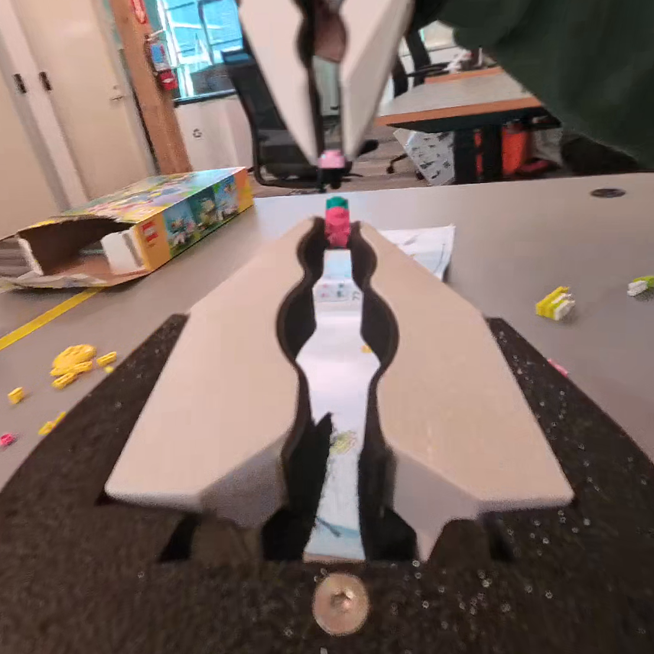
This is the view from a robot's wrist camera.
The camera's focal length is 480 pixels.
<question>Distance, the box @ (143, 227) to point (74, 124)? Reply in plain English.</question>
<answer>The real-world distance between the box @ (143, 227) and point (74, 124) is approximately 4631 mm.</answer>
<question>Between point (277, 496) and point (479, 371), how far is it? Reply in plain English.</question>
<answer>Between point (479, 371) and point (277, 496), the distance is 39 mm.</answer>
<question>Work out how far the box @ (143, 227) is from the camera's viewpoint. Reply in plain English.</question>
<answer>From where the picture was taken, the box @ (143, 227) is about 530 mm away.</answer>
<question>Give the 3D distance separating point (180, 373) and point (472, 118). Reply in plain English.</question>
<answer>Taking depth into account, point (180, 373) and point (472, 118) are 1755 mm apart.</answer>
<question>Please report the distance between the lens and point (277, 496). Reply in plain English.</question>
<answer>The depth of point (277, 496) is 76 mm.</answer>
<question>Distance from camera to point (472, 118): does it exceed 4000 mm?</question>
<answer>no</answer>
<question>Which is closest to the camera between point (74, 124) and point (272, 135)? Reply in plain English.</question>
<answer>Comparing point (74, 124) with point (272, 135), the nearer to the camera is point (272, 135).</answer>
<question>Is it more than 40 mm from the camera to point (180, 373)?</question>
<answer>yes</answer>
